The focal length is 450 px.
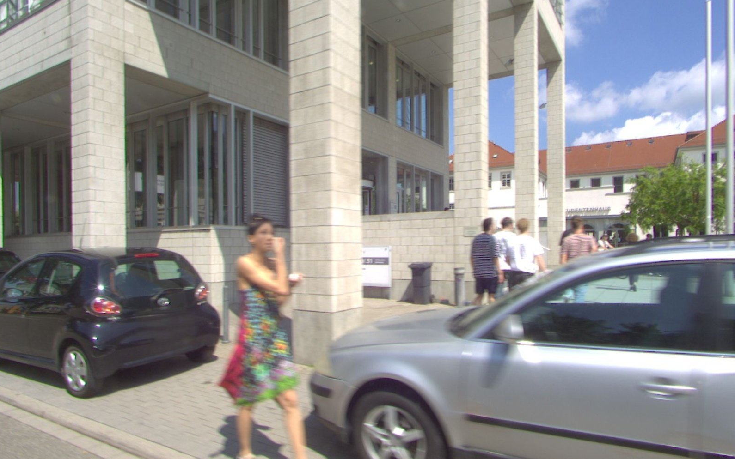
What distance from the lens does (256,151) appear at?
480 inches

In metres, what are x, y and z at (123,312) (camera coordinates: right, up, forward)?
(-2.52, -0.83, 4.70)

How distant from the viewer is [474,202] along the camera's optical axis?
399 inches

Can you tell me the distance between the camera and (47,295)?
484 cm

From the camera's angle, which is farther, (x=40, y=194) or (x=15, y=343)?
(x=40, y=194)

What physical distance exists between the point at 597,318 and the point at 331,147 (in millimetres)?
3323

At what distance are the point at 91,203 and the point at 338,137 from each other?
5431 millimetres

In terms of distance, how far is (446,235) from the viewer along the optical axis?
10.5 m

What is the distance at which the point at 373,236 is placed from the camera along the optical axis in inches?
455

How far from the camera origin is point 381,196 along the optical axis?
17749mm

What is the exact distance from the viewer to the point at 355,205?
227 inches

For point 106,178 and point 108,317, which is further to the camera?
point 106,178

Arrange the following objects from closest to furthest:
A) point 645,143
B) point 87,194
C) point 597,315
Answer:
point 597,315, point 87,194, point 645,143

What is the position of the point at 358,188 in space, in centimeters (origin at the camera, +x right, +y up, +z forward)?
(-11, 50, 583)

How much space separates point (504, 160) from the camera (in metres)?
59.1

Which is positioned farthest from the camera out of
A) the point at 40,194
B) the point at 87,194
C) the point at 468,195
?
the point at 40,194

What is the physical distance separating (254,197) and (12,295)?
6354 millimetres

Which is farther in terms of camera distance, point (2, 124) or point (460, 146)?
point (2, 124)

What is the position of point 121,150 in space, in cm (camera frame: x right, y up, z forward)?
(-467, 144, 876)

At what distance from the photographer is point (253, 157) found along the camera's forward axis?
11620 mm

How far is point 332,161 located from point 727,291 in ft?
13.3

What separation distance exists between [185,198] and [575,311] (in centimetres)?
1029

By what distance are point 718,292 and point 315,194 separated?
4.16 m
